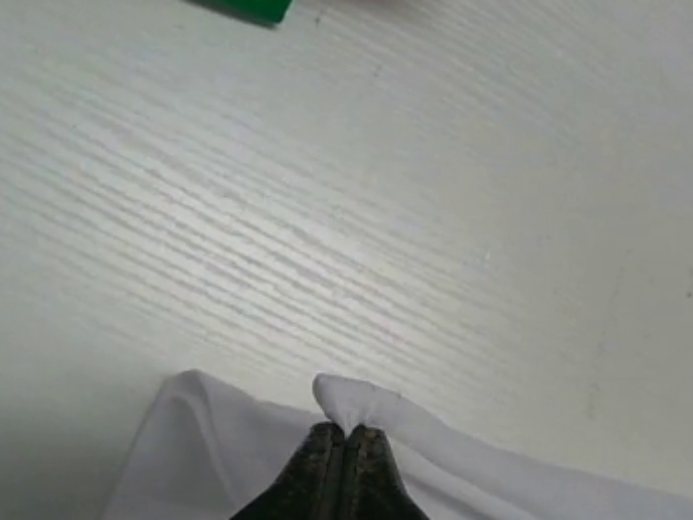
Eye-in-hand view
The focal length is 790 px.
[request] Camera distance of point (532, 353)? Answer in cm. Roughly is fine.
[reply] 28 centimeters
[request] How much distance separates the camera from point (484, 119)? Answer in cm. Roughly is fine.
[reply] 28 centimeters
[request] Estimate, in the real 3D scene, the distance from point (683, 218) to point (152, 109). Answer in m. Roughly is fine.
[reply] 0.20 meters
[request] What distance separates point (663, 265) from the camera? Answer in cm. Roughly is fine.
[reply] 30 centimeters
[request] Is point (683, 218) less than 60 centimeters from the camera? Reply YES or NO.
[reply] YES
